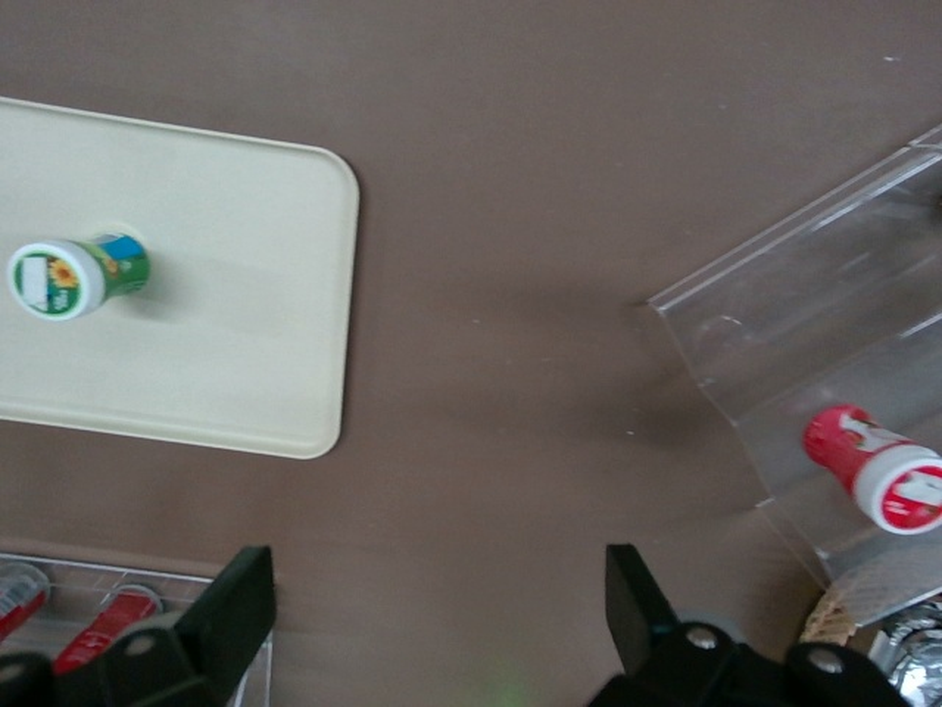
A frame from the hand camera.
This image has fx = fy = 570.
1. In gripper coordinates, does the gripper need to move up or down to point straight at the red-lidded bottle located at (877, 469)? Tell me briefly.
It's down in the gripper's frame.
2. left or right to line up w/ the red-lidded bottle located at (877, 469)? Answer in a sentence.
Relative to the gripper, the red-lidded bottle located at (877, 469) is on the right.
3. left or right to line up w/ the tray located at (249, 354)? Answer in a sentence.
Relative to the gripper, the tray located at (249, 354) is on the left.
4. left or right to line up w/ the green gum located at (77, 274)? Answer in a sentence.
Relative to the gripper, the green gum located at (77, 274) is on the left.
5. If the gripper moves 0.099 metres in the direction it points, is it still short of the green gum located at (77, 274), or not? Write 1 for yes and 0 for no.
1
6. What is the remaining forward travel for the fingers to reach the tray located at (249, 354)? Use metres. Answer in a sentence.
The gripper's remaining advance to be level with the tray located at (249, 354) is 0.34 metres.
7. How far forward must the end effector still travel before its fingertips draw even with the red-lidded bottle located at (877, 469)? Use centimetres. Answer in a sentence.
The remaining forward travel before the fingers are even with the red-lidded bottle located at (877, 469) is 18 centimetres.
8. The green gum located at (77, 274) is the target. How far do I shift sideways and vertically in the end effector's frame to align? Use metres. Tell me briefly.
Move the gripper 0.26 metres left and 0.08 metres up.
